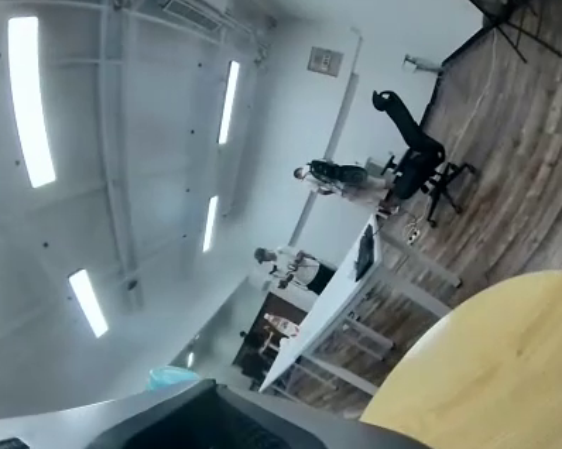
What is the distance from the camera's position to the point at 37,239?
69.22 inches

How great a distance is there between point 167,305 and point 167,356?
148.9 centimetres

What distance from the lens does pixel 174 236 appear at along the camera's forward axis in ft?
15.38

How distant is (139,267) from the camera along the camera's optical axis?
3.69 metres

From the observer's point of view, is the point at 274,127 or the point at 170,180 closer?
the point at 170,180

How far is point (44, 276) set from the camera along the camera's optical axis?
191.6 cm

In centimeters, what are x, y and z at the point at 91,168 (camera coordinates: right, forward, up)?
(-264.1, 235.2, 97.9)

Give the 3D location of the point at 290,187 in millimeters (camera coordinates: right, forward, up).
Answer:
(237, 5545, 926)

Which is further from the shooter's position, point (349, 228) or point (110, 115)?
point (349, 228)

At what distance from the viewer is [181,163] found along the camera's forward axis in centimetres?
406.6

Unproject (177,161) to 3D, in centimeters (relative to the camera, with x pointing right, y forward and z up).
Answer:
(-197.0, 393.9, 132.9)

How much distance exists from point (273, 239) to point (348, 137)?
3173 mm

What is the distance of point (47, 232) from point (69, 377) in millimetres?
3366

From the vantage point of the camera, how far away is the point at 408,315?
206.2cm

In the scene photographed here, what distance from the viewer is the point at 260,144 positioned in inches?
214.06

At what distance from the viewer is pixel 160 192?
377.6 centimetres

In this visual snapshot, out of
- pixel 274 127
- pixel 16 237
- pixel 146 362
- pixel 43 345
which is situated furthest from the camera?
pixel 274 127

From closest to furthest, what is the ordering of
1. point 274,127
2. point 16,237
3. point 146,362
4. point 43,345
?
point 16,237 → point 43,345 → point 146,362 → point 274,127

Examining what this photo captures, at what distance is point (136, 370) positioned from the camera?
10.789 ft

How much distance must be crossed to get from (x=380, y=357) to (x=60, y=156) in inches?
177.17

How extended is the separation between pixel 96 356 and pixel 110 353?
36.1 cm

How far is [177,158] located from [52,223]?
2568mm

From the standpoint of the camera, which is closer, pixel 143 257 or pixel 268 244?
pixel 143 257
